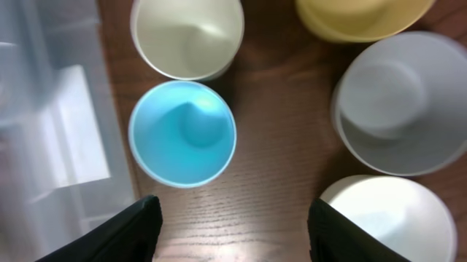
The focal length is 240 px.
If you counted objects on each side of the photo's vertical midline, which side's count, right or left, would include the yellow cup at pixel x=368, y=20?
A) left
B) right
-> B
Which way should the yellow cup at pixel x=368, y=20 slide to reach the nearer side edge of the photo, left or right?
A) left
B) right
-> B
